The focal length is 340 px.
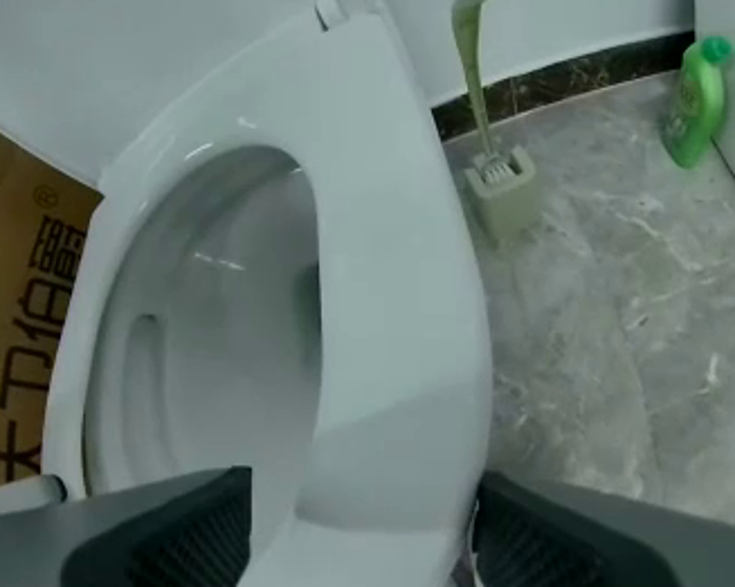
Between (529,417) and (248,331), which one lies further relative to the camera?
(529,417)

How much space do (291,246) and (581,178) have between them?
499 millimetres

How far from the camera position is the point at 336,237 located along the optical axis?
0.149 meters

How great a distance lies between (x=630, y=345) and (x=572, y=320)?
9.3 centimetres

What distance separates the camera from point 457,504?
4.24 inches

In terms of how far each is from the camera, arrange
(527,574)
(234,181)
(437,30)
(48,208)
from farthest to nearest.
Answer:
(437,30)
(48,208)
(234,181)
(527,574)

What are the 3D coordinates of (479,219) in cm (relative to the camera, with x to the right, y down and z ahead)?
(18.8, -12.4, 55.0)

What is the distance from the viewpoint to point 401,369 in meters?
0.118

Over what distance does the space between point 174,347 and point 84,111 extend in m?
0.253

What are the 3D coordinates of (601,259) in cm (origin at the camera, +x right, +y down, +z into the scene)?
(36.4, -5.4, 47.3)

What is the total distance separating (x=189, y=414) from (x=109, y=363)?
0.308 feet

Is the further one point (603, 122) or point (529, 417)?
point (603, 122)

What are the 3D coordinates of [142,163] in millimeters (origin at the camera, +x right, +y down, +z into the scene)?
(-209, -124, 271)

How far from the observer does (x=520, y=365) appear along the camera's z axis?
0.482 m

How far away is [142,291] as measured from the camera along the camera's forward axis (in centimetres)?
29.2

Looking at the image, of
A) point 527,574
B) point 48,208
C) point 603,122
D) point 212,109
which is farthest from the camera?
point 603,122

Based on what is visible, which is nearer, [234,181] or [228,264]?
[234,181]

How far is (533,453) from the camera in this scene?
1.425 feet

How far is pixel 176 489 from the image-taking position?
0.065 metres

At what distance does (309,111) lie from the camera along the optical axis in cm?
18.5

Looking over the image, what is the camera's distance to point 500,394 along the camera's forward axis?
1.580 ft

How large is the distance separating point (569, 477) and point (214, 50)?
0.634m

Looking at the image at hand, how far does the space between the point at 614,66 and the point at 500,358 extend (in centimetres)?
60.3
